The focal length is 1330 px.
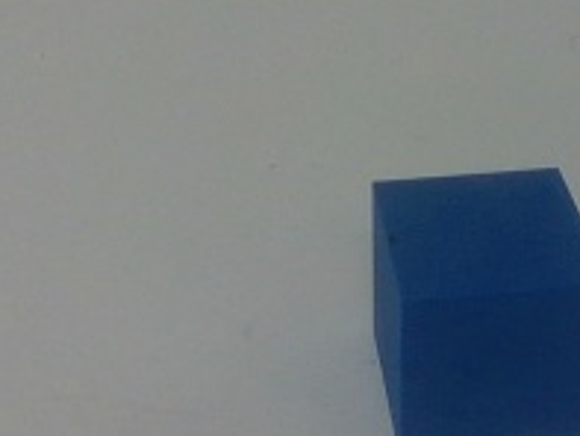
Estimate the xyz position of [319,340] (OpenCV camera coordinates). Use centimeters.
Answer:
(0.8, 3.5, 38.0)

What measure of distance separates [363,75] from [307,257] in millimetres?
122

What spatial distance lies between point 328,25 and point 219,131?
3.75 inches

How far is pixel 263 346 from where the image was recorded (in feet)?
1.243

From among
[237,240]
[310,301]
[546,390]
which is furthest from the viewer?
[237,240]

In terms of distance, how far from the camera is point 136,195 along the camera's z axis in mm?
447

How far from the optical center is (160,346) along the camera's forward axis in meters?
0.381

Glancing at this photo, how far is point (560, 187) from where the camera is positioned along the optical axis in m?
0.338

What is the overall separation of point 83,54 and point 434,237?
252 mm

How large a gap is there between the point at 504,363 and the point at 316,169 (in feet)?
0.501

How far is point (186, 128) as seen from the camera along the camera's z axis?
1.583ft

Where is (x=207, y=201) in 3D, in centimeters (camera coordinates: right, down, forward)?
(-2.7, -0.5, 44.2)

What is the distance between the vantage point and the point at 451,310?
1.009ft

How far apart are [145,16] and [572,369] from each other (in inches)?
11.79

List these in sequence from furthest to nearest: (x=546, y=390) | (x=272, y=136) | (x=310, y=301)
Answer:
1. (x=272, y=136)
2. (x=310, y=301)
3. (x=546, y=390)

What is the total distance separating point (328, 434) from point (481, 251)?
0.218 feet

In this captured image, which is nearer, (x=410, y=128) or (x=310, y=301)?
(x=310, y=301)

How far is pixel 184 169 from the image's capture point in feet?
1.509

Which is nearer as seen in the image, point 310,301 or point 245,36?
point 310,301

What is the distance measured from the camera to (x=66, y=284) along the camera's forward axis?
40.7 centimetres

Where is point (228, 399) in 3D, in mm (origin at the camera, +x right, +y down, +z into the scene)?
(-16, 48, 361)

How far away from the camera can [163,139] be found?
475 mm
